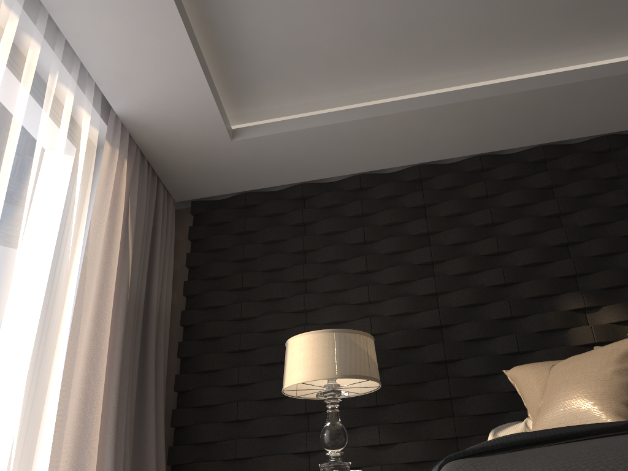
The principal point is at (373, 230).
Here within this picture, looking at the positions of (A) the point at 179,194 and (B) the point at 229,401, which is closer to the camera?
(B) the point at 229,401

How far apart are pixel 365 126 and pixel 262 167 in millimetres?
755

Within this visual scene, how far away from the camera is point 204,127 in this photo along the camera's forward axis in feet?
10.1

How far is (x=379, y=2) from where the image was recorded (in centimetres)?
263

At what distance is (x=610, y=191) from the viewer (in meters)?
3.27

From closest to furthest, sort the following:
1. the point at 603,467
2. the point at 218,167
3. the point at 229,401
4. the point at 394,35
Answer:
the point at 603,467
the point at 394,35
the point at 229,401
the point at 218,167

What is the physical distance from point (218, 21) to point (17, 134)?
1075mm

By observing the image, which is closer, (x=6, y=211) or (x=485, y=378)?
(x=6, y=211)

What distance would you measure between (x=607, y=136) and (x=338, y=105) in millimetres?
1710

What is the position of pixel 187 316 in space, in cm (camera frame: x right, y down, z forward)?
(-116, 54, 337)

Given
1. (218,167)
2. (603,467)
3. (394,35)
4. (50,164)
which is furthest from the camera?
(218,167)

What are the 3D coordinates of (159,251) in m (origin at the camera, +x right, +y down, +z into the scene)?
(-1.31, 0.13, 3.29)

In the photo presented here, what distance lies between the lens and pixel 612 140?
3393mm

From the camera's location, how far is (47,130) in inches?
92.6

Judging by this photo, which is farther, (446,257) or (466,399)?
(446,257)

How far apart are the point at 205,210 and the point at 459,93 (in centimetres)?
189

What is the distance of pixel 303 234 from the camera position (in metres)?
3.53

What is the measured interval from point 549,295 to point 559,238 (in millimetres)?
359

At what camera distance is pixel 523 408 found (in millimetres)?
2825

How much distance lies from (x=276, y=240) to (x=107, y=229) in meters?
1.04

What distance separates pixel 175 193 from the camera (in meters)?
3.67

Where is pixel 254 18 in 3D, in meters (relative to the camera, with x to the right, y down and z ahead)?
(-0.59, -1.04, 2.66)

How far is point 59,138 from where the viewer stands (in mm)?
2380
